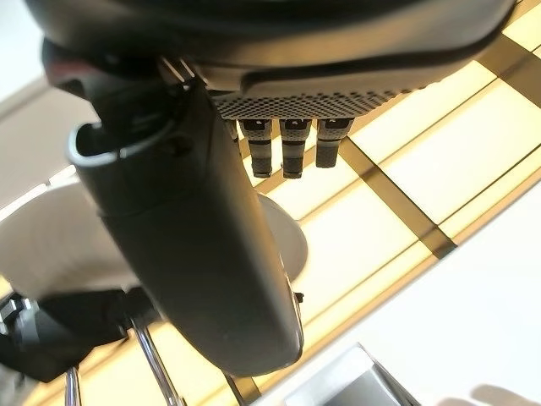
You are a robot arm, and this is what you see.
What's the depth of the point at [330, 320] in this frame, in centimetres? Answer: approximately 71.7 cm
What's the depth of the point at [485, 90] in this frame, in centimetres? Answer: approximately 94.2 cm
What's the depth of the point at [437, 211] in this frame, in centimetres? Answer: approximately 80.7 cm
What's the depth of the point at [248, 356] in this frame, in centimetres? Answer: approximately 10.3 cm
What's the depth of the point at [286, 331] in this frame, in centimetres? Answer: approximately 10.0 cm
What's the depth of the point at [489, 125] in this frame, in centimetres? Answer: approximately 89.5 cm
